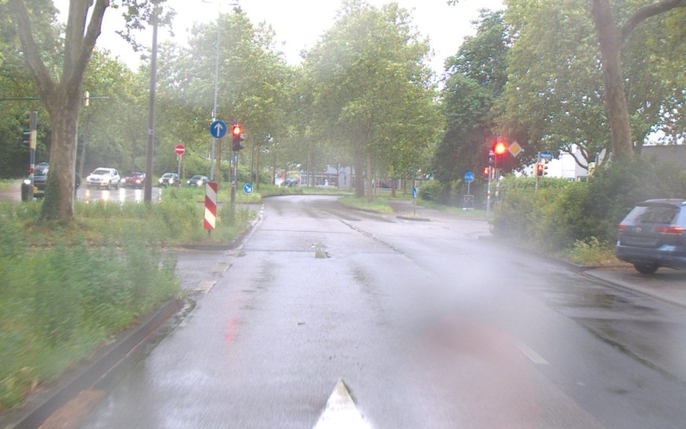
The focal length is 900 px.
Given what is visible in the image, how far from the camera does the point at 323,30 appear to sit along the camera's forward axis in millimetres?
63104

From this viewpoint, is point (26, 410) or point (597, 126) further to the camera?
point (597, 126)

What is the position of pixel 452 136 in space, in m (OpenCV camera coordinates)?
(8.26, -5.55, 67.31)

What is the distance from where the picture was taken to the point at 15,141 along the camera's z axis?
73.5 metres

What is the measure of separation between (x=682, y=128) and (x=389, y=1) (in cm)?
2225

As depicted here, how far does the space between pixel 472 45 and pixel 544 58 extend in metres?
16.1

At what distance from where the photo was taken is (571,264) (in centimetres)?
1921

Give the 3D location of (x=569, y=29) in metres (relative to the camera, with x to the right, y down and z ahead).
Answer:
(13.46, -10.46, 52.91)

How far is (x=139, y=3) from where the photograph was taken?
24213 millimetres

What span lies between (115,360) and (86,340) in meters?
0.36

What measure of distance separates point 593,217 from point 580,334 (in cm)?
1163

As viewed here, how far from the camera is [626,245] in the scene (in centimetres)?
1729

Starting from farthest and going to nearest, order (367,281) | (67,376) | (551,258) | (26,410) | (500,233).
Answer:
(500,233) → (551,258) → (367,281) → (67,376) → (26,410)

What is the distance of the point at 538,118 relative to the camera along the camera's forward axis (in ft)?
192

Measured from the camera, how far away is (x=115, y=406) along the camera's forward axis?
660 centimetres

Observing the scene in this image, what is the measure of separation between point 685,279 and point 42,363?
13.2 metres

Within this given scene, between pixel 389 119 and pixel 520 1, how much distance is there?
12.8 m

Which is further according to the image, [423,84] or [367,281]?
[423,84]

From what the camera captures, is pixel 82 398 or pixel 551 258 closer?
pixel 82 398

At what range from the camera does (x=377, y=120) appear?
70.1 m

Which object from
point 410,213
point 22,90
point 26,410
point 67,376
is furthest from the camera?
point 22,90

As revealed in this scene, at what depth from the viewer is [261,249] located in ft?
67.0

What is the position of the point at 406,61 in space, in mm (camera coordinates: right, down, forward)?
(4561, -10567, 64574)
